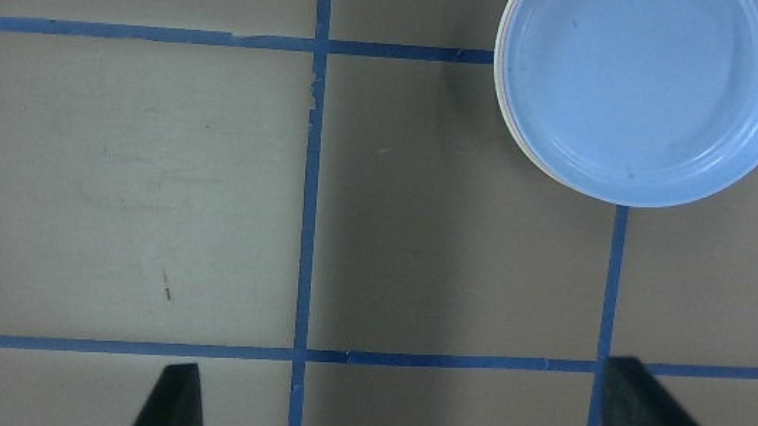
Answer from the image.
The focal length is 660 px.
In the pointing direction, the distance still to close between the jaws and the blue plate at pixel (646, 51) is 13.2 inches.
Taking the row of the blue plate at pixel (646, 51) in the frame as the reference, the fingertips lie below it.
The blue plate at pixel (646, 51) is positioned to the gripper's right.
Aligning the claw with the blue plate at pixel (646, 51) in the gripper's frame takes 8.1 inches to the right and 3.3 inches up.
